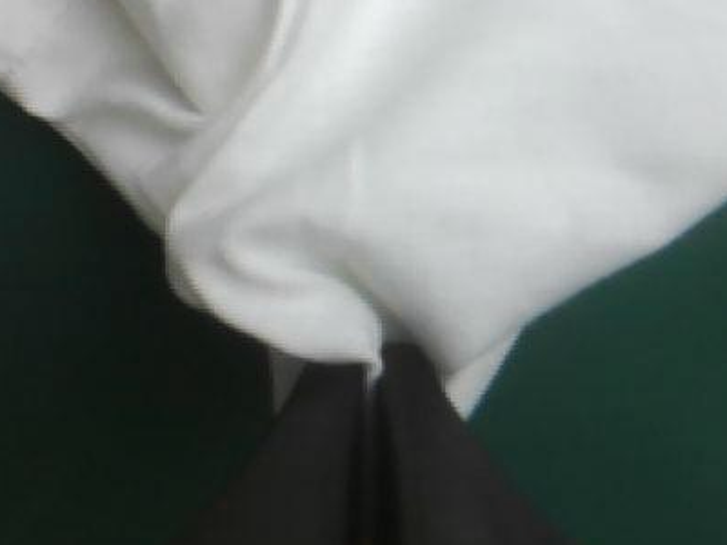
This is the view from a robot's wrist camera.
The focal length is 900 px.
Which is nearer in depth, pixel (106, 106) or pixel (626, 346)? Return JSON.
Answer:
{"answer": "pixel (106, 106)"}
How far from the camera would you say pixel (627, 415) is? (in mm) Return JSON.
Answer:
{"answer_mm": 178}
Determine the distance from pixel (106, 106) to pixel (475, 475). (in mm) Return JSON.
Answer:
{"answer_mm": 69}
